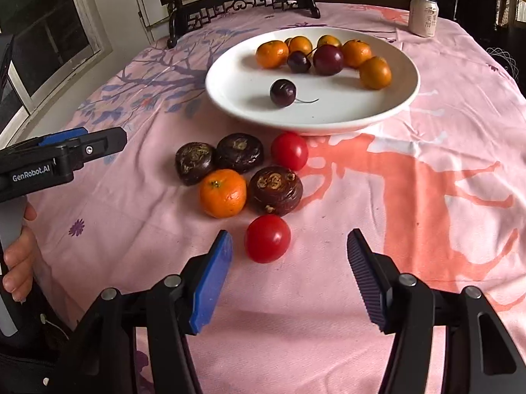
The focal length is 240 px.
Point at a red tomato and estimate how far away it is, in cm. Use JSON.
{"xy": [267, 234], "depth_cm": 14.3}
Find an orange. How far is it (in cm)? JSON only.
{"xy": [222, 191], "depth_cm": 16.4}
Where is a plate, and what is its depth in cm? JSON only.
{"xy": [237, 85], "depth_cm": 28.3}
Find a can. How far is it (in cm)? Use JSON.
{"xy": [424, 9], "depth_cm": 34.6}
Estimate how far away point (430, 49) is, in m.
0.325
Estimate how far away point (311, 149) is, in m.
0.215
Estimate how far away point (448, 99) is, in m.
0.244
